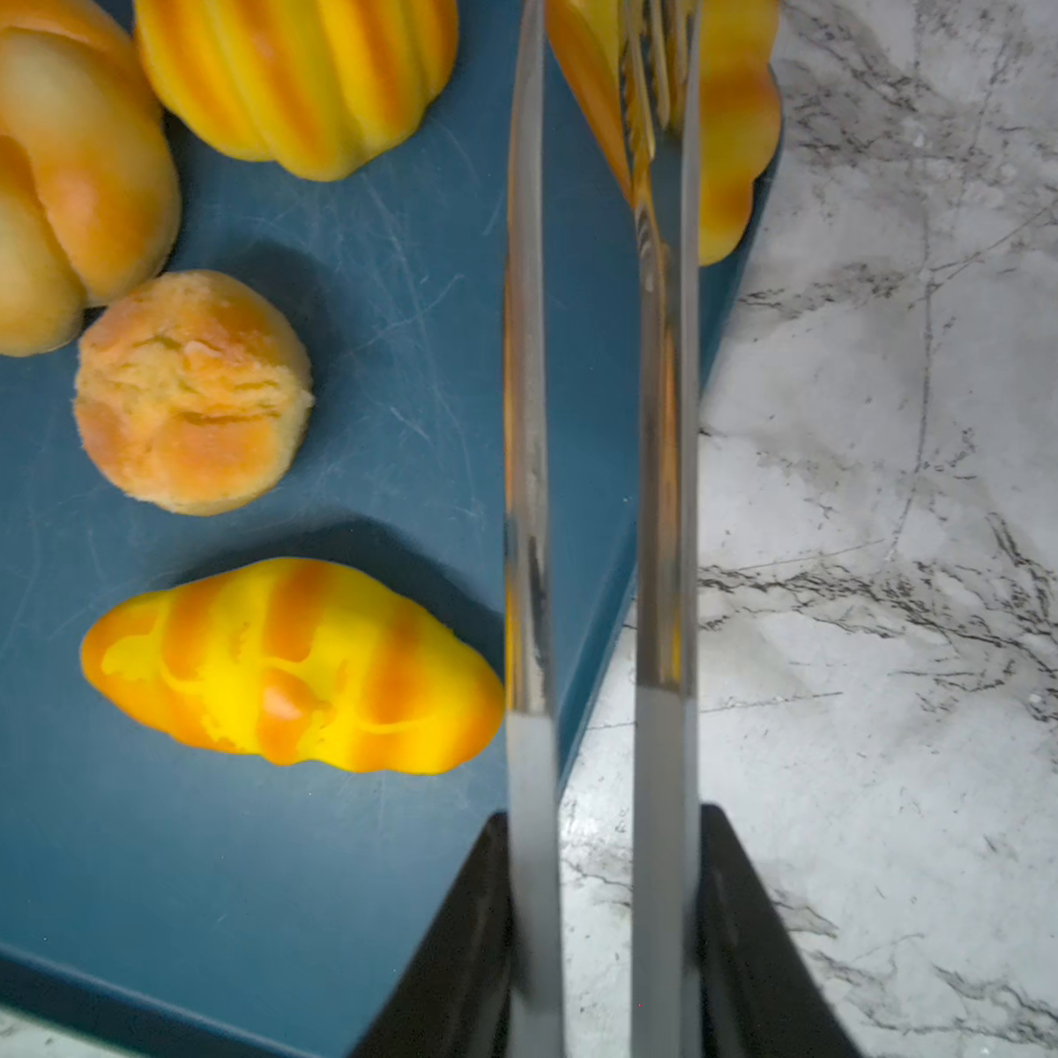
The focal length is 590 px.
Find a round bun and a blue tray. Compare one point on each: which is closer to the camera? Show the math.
Round bun: at (196, 365), depth: about 16.5 cm
Blue tray: at (190, 901), depth: about 21.7 cm
Depths: 16.5 < 21.7
Closer to the camera: round bun
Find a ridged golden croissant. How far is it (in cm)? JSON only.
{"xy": [301, 82], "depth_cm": 16.1}
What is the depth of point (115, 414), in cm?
16.7
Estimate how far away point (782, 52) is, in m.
0.201
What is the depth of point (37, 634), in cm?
20.9
